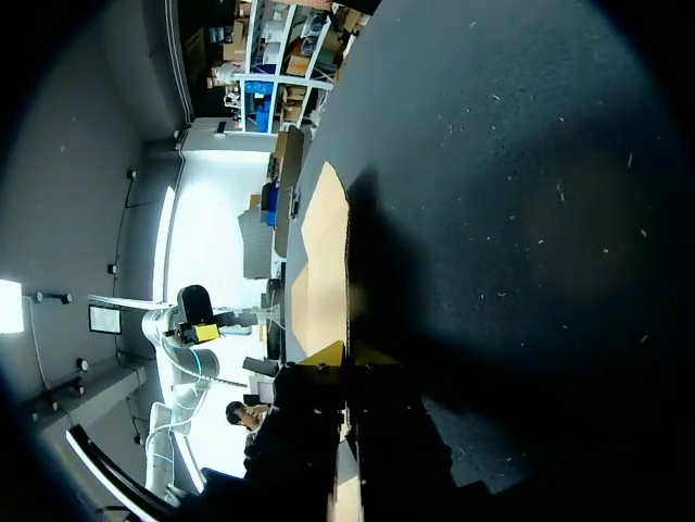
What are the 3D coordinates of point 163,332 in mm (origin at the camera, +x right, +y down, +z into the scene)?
(-369, 140, 324)

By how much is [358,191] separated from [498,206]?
0.405 ft

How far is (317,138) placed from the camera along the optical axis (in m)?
0.387

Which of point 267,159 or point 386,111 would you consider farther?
point 267,159

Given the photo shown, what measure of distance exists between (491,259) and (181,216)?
3898 mm

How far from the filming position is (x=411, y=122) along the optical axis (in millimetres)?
105

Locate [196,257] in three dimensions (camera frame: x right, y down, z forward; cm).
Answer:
(-229.1, -6.3, 284.9)

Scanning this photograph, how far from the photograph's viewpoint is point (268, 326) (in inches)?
53.96

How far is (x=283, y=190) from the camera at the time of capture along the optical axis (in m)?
1.850

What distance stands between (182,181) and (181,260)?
1.325m

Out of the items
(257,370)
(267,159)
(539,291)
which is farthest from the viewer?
(267,159)

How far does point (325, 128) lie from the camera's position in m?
0.330

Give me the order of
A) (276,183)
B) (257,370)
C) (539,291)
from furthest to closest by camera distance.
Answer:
(276,183) > (257,370) > (539,291)

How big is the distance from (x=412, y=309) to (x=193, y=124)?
4416 millimetres

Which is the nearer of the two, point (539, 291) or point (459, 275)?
point (539, 291)

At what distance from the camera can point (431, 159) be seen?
9.2 cm

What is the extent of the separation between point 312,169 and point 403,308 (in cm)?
37.1

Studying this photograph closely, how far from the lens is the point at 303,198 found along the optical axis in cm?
47.9

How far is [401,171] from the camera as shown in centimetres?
11.6

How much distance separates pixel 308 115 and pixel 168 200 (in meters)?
2.439

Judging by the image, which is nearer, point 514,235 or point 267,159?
point 514,235

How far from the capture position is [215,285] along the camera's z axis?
9.517 ft

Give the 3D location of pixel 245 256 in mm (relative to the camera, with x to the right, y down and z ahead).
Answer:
(-1460, -75, 2980)
